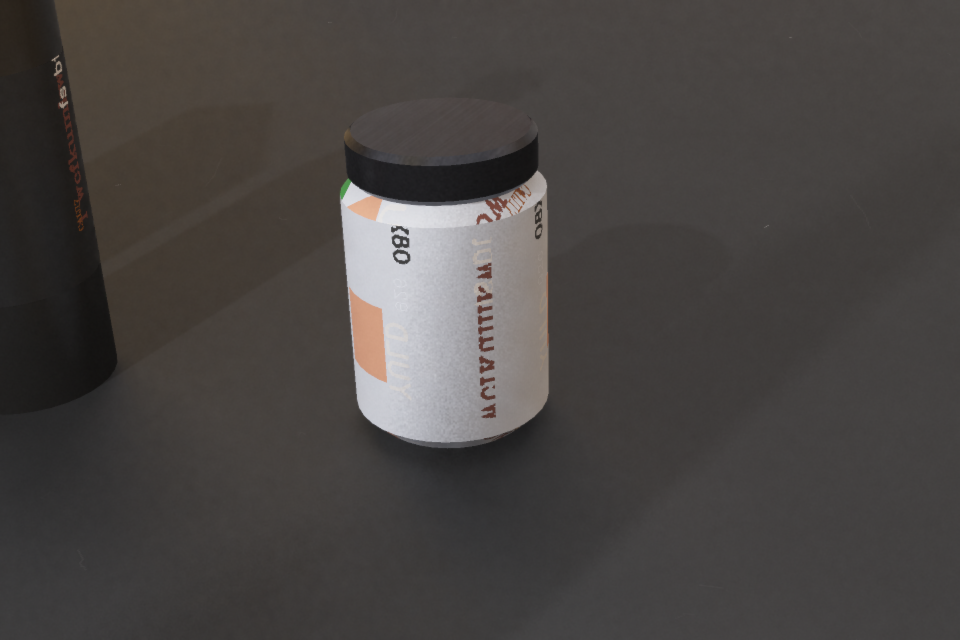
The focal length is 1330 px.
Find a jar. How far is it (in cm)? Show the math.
Pixel: (447, 269)
Opposite edges: (441, 98), (447, 447)
Size in pixels = √((447 - 441)² + (447 - 98)²) = 349 px
Real size ≈ 11.0 cm
Depth = focal length × real size / size in pixels = 1330 × 11.0 / 349 = 41.9 cm
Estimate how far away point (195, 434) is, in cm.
43.5
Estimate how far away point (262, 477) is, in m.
0.411
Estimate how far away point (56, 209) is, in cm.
43.1
